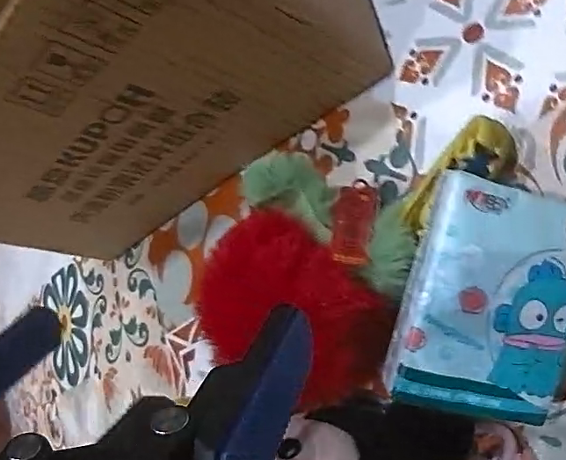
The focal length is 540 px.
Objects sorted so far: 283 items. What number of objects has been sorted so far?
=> 283 items
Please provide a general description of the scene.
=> Several items, including fluffy red and green objects and a light blue package with a cartoon character, are gathered on a surface with a colourful floral and geometric pattern. A brown cardboard box with dark printing occupies the upper left. Dark gripper parts with blue fingers extend into the view from the lower left.
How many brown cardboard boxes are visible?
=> One cardboard box
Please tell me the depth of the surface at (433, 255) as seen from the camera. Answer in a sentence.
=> The surface at (433, 255) appears at a camera distance of 0.149 m.
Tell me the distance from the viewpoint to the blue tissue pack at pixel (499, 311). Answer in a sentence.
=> The z-distance from the camera to the blue tissue pack at pixel (499, 311) is 0.146 m.
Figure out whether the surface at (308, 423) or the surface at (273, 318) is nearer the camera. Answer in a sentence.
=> Of the surface at (273, 318) and the surface at (308, 423), the shallower in depth is the surface at (273, 318).
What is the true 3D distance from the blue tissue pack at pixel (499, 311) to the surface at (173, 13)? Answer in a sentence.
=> The surface at (173, 13) lies at a distance from the blue tissue pack at pixel (499, 311) of about 0.139 m.
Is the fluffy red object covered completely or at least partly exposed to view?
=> It is at least partly exposed to view.
